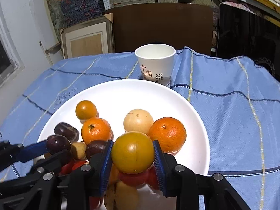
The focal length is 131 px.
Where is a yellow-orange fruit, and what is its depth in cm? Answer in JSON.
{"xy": [132, 152], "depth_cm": 9.6}
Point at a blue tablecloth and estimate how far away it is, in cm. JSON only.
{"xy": [239, 118], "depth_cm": 18.0}
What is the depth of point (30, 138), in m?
0.226
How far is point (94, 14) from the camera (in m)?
1.000
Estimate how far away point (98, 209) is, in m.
0.126
